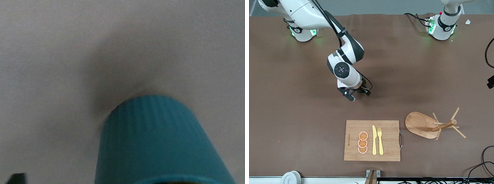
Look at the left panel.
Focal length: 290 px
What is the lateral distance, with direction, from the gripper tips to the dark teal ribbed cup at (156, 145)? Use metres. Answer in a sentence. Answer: Taken left-right from the claw, the dark teal ribbed cup at (156, 145) is located 0.036 m to the right.
